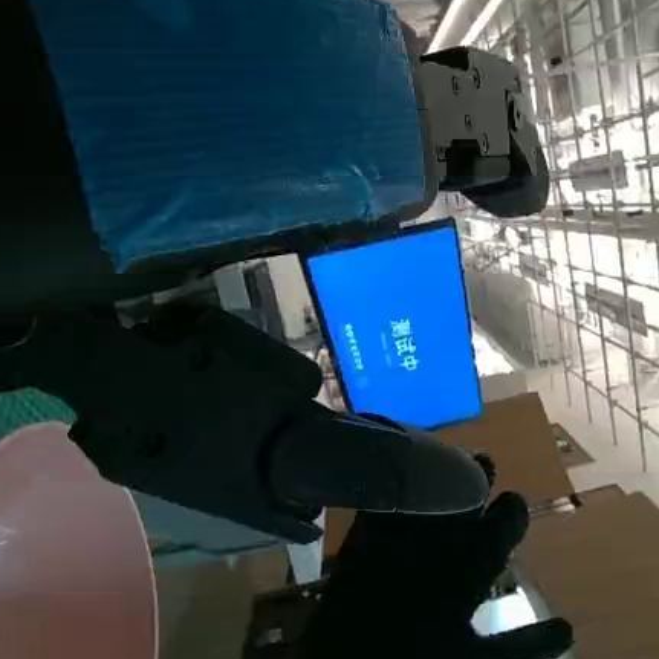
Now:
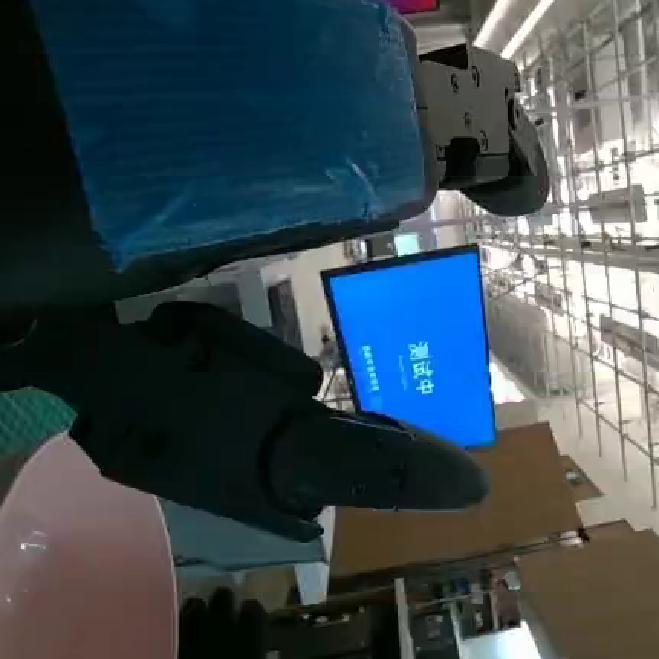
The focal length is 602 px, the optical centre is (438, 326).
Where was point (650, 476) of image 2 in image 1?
[639, 440]
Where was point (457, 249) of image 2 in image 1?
[436, 224]
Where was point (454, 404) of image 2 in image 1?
[439, 379]
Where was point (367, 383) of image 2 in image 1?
[351, 362]
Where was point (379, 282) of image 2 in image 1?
[359, 259]
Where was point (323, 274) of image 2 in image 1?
[300, 254]
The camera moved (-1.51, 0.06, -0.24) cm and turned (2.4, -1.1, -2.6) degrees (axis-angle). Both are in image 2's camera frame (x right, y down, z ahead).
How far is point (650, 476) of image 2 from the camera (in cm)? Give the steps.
In image 1: (639, 440)
Lens distortion: small
Corrected for the turn = (639, 440) rotated by (-2.4, 1.1, 2.6) degrees = (648, 477)
Disparity in x = 648 − 650 = -2 px, too small to triangulate
Depth by eye ≈ 437.1 cm
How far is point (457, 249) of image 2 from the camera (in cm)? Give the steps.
In image 1: (436, 224)
Lens distortion: small
Corrected for the turn = (436, 224) rotated by (-2.4, 1.1, 2.6) degrees = (452, 250)
Disparity in x = 452 − 457 = -5 px, too small to triangulate
Depth by eye ≈ 133.0 cm
